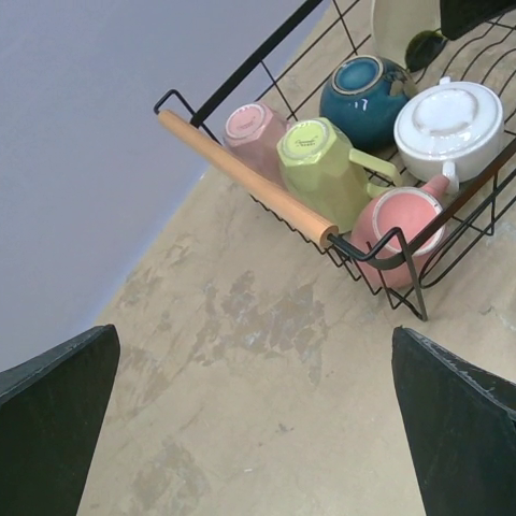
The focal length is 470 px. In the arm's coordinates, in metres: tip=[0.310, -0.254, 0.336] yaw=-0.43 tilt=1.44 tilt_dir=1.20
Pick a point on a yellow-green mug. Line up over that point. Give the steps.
Yellow-green mug: pixel (325, 177)
Where the gripper would land: (428, 479)
Gap right in the picture ≈ -0.032 m
Gap up in the picture ≈ 0.249 m
Picture right, in the arm's axes = (cos(yaw), sin(yaw)) = (cos(-0.43), sin(-0.43)) = (0.909, -0.417)
Picture up, in the arm's axes = (-sin(yaw), cos(yaw)) = (0.417, 0.909)
Move = gap right * picture right + gap up * picture up = -0.032 * (0.909, -0.417) + 0.249 * (0.417, 0.909) = (0.075, 0.240) m
Target = tip + move = (0.310, -0.254) + (0.075, 0.240) = (0.385, -0.014) m
Length of the move = sqrt(0.075^2 + 0.240^2) = 0.251 m
Lined up before the move (within 0.02 m)? 0.251 >= 0.02, so no
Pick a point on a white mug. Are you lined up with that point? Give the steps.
White mug: pixel (448, 129)
Where the gripper would land: (428, 479)
Gap right in the picture ≈ 0.087 m
Gap up in the picture ≈ 0.300 m
Picture right, in the arm's axes = (cos(yaw), sin(yaw)) = (cos(-0.43), sin(-0.43)) = (0.909, -0.417)
Picture up, in the arm's axes = (-sin(yaw), cos(yaw)) = (0.417, 0.909)
Move = gap right * picture right + gap up * picture up = 0.087 * (0.909, -0.417) + 0.300 * (0.417, 0.909) = (0.204, 0.236) m
Target = tip + move = (0.310, -0.254) + (0.204, 0.236) = (0.514, -0.018) m
Length of the move = sqrt(0.204^2 + 0.236^2) = 0.312 m
Lined up (within 0.02 m)? 0.312 >= 0.02, so no
